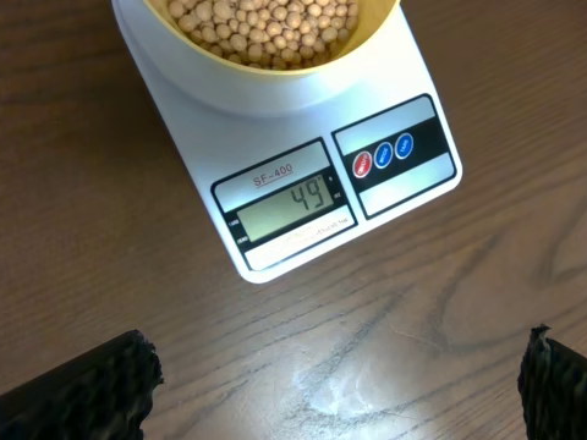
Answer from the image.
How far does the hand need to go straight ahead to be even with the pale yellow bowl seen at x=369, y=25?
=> Roughly 13.0 cm.
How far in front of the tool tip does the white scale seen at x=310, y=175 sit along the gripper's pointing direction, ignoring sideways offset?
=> Roughly 14.2 cm.
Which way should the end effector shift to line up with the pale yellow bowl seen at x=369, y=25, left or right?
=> Right.
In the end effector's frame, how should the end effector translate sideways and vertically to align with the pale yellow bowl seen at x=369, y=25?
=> Right 1.3 cm, up 7.3 cm.
